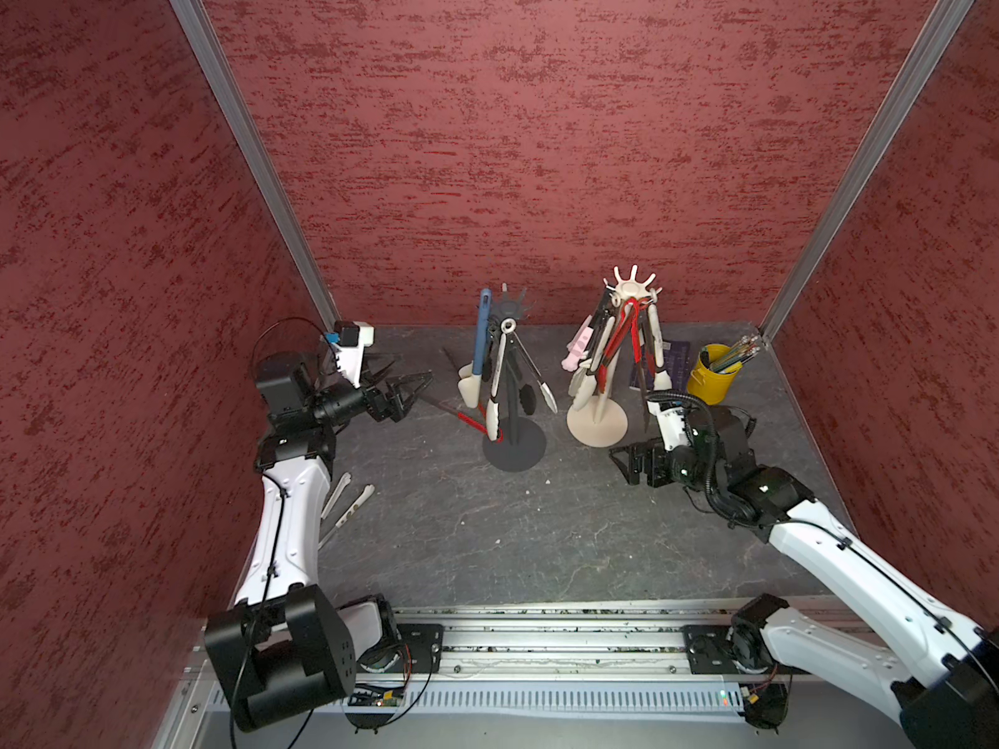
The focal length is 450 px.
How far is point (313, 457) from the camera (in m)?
0.548
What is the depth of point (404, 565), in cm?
84.1
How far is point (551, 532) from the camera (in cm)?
88.6
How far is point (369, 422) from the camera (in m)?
1.039
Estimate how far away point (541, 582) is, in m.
0.828
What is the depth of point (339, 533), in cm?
87.7
